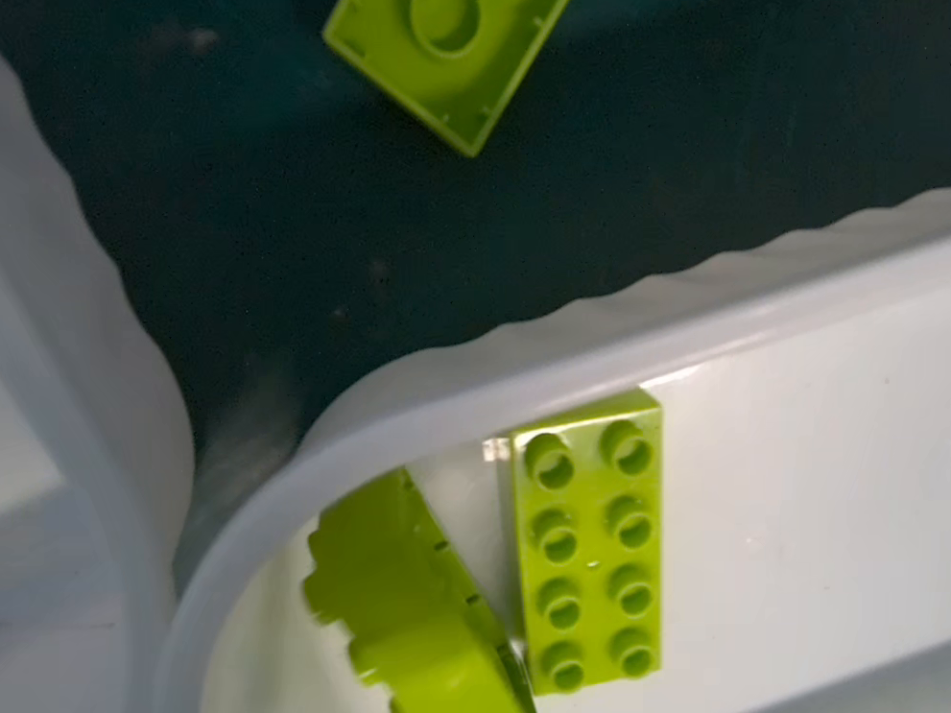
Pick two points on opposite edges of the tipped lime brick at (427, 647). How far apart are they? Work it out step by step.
True size ~ 2.9 cm
Opposite edges: (368, 684), (490, 609)
Size in pixels = sqrt((490 - 368)**2 + (684 - 609)**2) = 143 px
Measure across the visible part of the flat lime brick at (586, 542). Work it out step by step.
True size ~ 3.1 cm
Opposite edges: (518, 545), (660, 539)
Size in pixels = sqrt((660 - 518)**2 + (545 - 539)**2) = 142 px
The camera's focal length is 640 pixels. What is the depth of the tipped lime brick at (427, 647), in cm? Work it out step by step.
Depth = focal length * true size / size in pixels = 640 * 2.9 / 143 = 13.0 cm
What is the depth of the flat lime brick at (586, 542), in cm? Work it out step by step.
Depth = focal length * true size / size in pixels = 640 * 3.1 / 142 = 14.0 cm
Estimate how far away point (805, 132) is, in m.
0.14
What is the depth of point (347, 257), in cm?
13.2
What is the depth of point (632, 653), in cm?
15.3
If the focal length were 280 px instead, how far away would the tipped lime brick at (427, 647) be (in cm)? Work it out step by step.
Depth = focal length * true size / size in pixels = 280 * 2.9 / 143 = 5.7 cm
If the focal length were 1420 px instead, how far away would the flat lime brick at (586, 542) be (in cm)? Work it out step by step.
Depth = focal length * true size / size in pixels = 1420 * 3.1 / 142 = 31.0 cm
